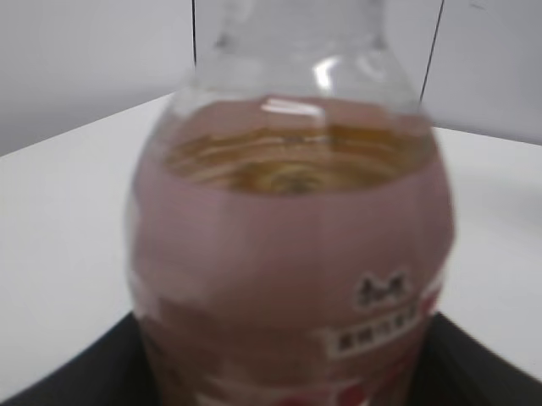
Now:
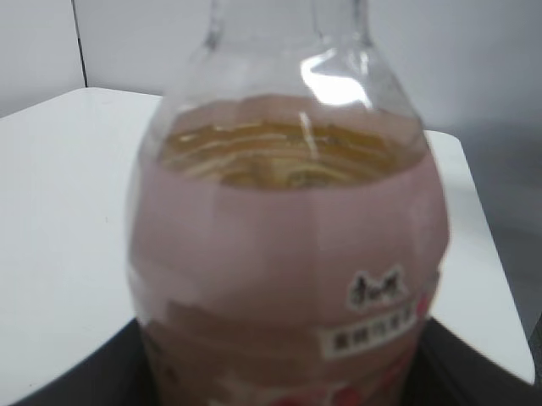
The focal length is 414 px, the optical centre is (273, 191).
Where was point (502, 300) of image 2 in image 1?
out of view
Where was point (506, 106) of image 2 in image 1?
out of view
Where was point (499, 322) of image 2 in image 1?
out of view
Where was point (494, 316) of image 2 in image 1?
out of view
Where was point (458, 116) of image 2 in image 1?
out of view
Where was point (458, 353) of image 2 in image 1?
on the gripper
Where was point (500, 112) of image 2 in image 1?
out of view
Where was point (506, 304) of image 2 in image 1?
out of view
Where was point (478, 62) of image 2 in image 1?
out of view
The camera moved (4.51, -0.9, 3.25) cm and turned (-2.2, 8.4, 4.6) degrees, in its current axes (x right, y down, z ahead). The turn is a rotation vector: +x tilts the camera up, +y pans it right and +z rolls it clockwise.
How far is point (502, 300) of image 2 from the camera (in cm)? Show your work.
In image 1: out of view, so can't triangulate
Depth ≈ 25.2 cm
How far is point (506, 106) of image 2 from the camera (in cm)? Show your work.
In image 1: out of view, so can't triangulate
Depth ≈ 45.0 cm
